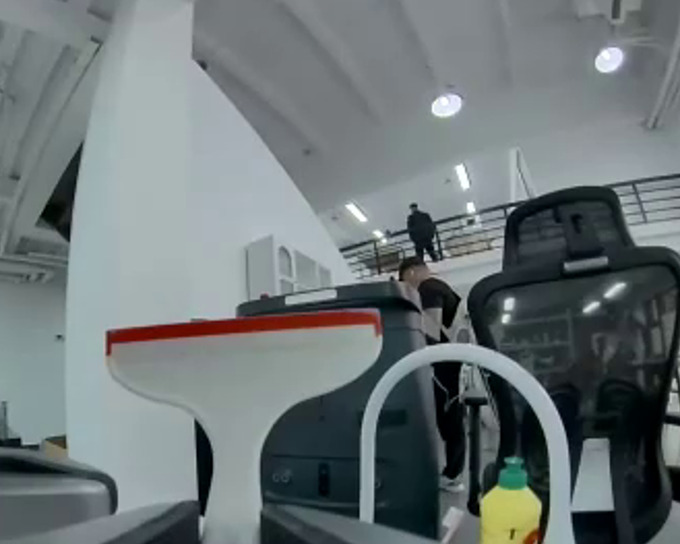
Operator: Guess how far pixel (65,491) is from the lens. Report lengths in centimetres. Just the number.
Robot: 7.6
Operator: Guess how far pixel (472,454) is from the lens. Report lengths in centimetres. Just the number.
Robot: 86.5
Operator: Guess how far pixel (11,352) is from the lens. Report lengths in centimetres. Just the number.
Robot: 210.2
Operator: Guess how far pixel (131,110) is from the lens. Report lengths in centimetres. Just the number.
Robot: 69.5
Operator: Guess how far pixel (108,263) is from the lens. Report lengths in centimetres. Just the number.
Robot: 53.7
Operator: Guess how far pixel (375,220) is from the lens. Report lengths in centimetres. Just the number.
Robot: 673.5
